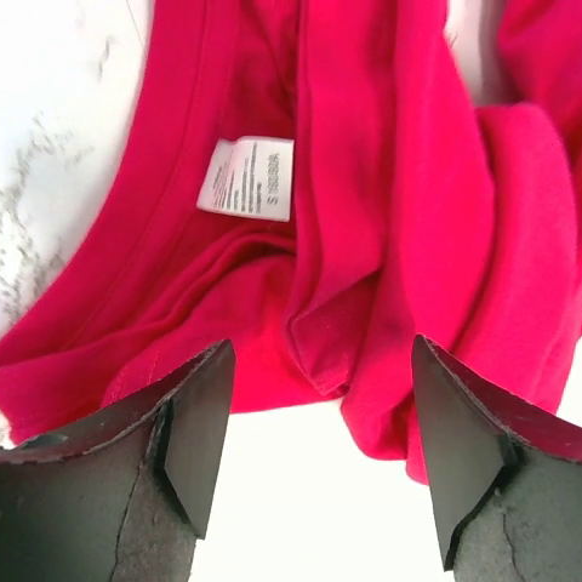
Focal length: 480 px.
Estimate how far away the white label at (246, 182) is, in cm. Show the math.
True span: about 2.5 cm
Edge pixels: (242, 216), (252, 137)
Span in the image = sqrt((252 - 242)^2 + (216 - 137)^2) = 80 px
Distance = focal length * true span / span in the image = 480 * 2.5 / 80 = 15.0 cm
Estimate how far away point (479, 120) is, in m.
0.155
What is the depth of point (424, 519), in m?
0.289
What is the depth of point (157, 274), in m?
0.164
